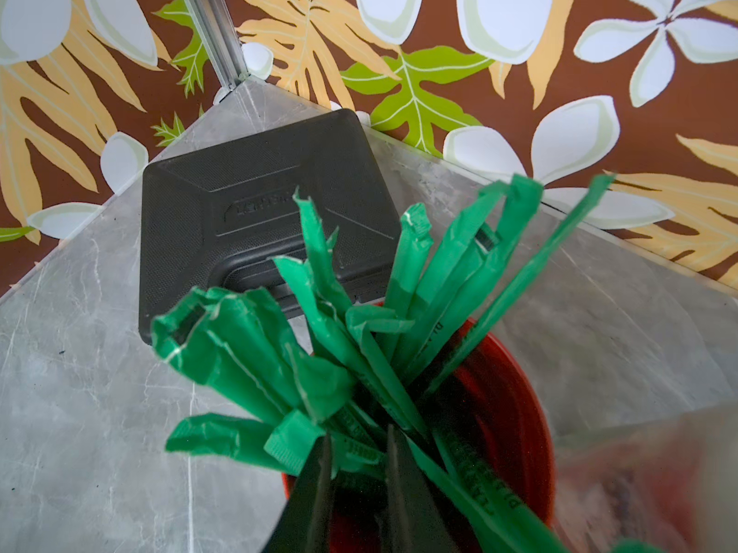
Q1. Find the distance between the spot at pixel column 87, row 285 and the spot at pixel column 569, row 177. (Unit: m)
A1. 0.526 m

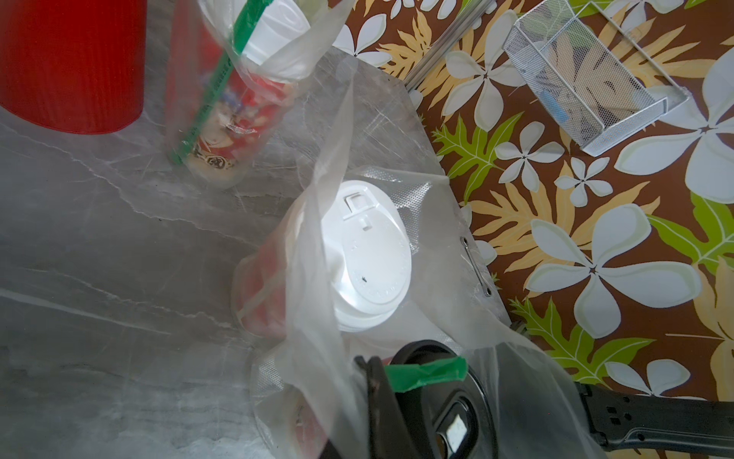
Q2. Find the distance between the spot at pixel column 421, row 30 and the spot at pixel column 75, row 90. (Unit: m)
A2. 0.731 m

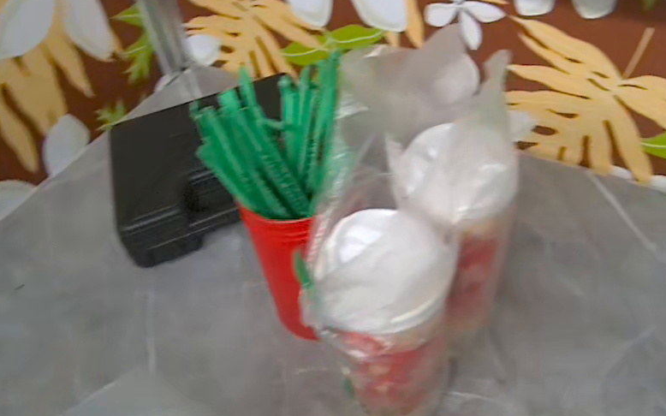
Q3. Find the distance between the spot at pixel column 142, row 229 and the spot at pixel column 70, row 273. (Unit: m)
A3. 0.115 m

